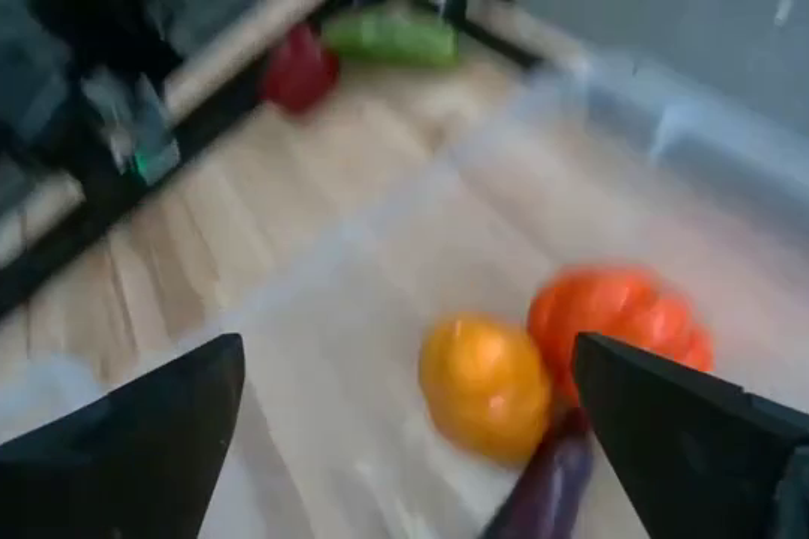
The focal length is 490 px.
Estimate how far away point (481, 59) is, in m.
0.429
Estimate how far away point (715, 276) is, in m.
0.271
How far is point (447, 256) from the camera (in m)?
0.351
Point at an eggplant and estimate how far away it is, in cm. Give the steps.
Pixel: (550, 479)
Opposite edges: (525, 470), (578, 506)
Apparent size = sqrt((578 - 525)^2 + (506 - 470)^2) = 64 px
Real size: about 2.9 cm
Distance = focal length * real size / apparent size = 490 * 2.9 / 64 = 22.2 cm
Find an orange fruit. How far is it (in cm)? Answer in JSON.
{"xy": [486, 388], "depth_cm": 22.1}
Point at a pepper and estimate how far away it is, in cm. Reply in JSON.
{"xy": [617, 321], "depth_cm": 21.0}
